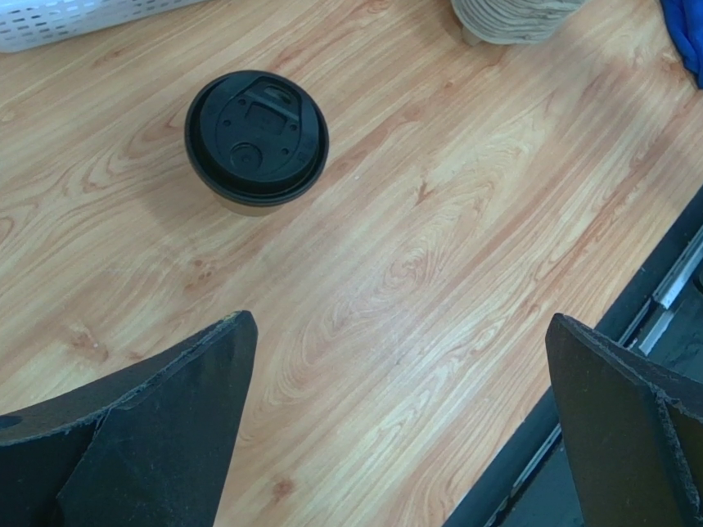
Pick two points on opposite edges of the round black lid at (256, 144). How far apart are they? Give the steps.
Physical span ≈ 8.2 cm
Edge pixels: (256, 71), (256, 205)
Span in the image = 205 − 71 = 134 px
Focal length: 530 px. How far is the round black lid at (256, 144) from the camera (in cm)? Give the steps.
Distance from the camera = focal length × physical span / span in the image = 530 × 8.2 / 134 = 32.4 cm
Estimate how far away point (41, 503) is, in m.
0.062
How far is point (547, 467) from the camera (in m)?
0.459
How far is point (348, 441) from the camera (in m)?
0.409
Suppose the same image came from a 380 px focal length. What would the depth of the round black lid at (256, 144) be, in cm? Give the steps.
Distance from the camera = focal length × physical span / span in the image = 380 × 8.2 / 134 = 23.3 cm
